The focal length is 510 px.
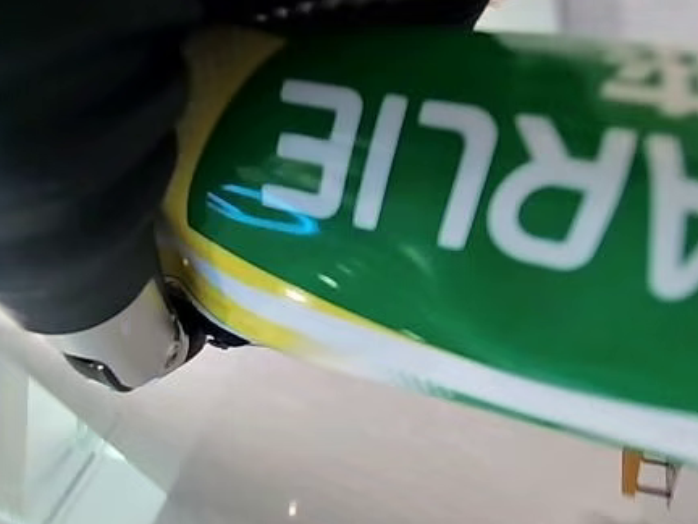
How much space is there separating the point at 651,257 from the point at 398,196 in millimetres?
29

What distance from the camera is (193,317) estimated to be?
9.8 cm

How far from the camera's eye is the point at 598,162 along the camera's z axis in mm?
73

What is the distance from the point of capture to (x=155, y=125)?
63 mm

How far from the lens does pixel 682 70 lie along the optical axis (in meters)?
0.085

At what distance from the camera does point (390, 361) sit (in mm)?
76

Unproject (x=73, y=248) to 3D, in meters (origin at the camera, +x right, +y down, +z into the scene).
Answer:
(-0.037, -0.002, 0.064)

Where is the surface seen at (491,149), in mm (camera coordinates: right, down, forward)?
(18, -14, 72)

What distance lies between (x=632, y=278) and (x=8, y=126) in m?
0.072

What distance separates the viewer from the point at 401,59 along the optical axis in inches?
3.00

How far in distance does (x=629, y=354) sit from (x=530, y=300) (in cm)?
1.2

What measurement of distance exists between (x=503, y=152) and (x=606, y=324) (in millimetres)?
25

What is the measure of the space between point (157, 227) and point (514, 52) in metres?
0.059

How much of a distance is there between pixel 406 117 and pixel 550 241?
0.024m

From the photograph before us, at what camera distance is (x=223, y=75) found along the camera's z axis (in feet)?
0.242

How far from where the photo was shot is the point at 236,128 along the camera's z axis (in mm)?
71

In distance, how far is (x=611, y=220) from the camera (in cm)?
6.9

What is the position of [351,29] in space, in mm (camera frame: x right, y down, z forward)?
(0, -35, 81)
